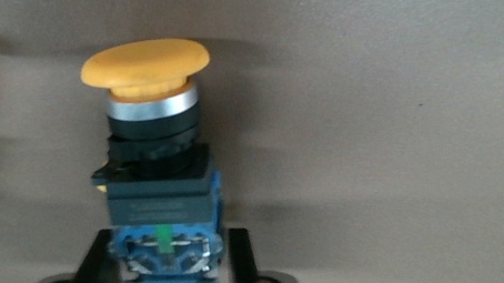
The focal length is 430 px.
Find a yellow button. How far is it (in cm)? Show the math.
Position in the image: (148, 70)
Endpoints: (81, 79), (208, 61)
Span in the image = sqrt((208 - 81)**2 + (79 - 61)**2) = 128 px
Actual span ~ 4.0 cm
Depth = focal length * actual span / span in the image = 430 * 4.0 / 128 = 13.4 cm
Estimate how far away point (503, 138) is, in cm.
15.0
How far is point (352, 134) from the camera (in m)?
0.15
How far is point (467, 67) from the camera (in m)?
0.14
